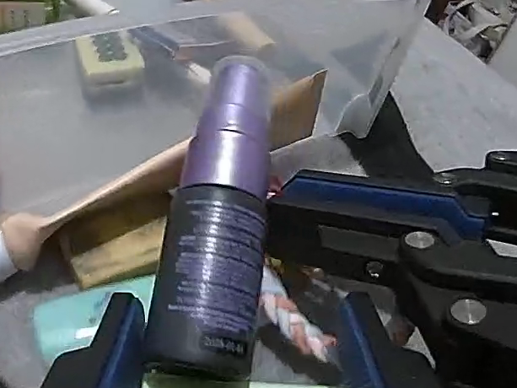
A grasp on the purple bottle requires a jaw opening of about 2.4 cm.
